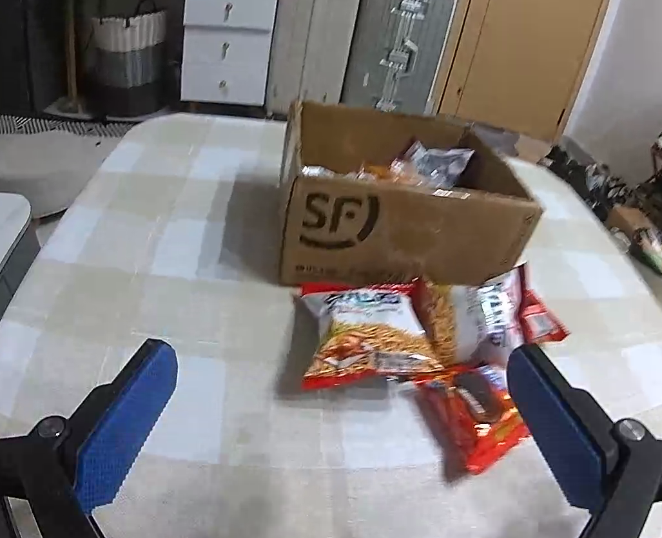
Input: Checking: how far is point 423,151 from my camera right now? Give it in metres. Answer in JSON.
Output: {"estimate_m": 0.404}
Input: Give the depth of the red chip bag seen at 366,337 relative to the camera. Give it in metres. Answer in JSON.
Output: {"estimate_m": 0.259}
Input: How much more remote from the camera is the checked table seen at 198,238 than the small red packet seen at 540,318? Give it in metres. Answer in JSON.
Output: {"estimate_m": 0.058}
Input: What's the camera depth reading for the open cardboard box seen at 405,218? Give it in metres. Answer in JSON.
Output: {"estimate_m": 0.296}
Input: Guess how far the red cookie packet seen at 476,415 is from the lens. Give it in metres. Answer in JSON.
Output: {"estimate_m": 0.238}
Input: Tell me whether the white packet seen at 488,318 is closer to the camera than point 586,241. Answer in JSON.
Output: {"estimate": true}
